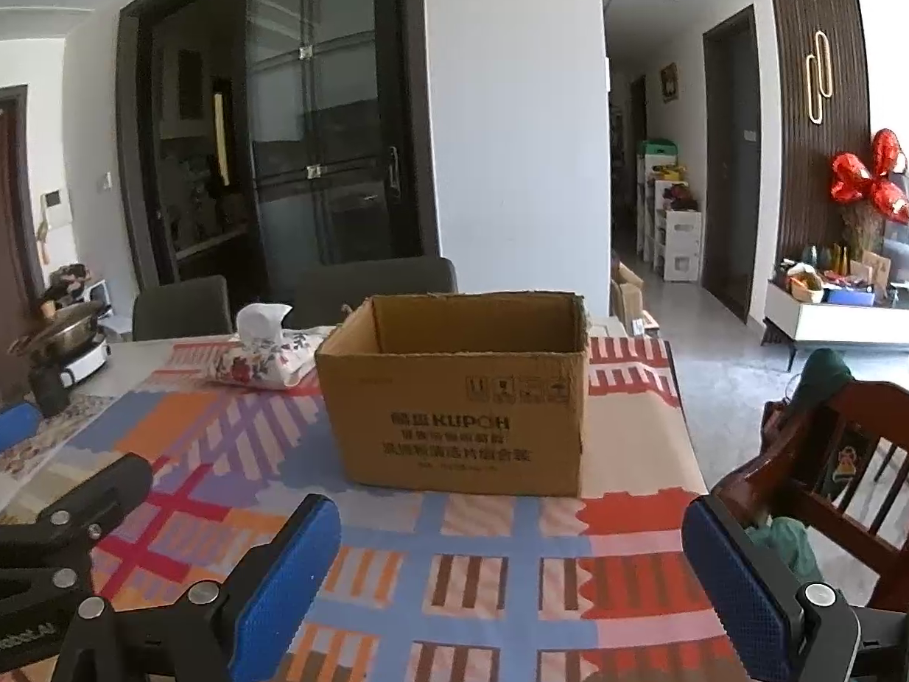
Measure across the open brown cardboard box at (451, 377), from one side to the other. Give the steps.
Physical span ≈ 20.4 cm
Opposite edges: (449, 492), (453, 293)
Apparent span = √((453 - 449)² + (492 - 293)²) = 199 px
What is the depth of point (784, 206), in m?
2.037
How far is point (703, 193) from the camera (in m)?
3.198
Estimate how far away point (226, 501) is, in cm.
39.6
